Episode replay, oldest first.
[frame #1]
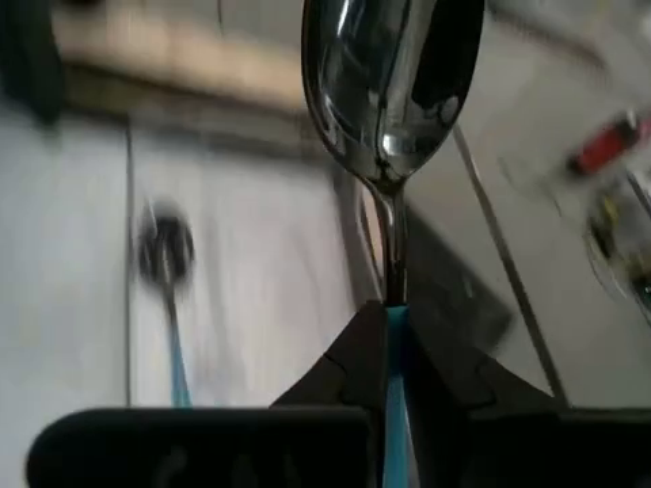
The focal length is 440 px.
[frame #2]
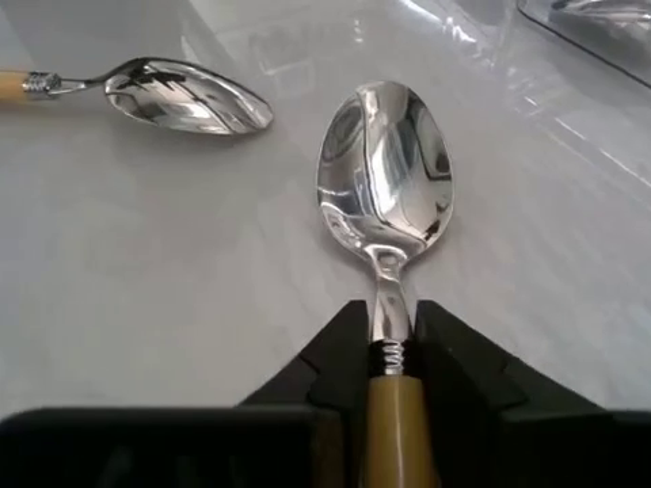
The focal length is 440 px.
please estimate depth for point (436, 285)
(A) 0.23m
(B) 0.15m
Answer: B
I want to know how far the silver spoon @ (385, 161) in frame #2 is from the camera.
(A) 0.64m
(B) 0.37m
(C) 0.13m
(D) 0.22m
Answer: C
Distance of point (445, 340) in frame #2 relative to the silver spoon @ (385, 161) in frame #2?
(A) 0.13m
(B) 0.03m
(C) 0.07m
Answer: C
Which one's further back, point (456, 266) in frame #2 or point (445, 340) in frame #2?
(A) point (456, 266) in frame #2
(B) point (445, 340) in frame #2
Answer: A
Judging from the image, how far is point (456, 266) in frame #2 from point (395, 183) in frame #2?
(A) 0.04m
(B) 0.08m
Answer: A
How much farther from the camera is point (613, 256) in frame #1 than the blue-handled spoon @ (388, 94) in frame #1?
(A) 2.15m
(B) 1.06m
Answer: A
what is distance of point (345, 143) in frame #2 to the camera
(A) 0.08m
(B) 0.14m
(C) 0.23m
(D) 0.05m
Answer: B
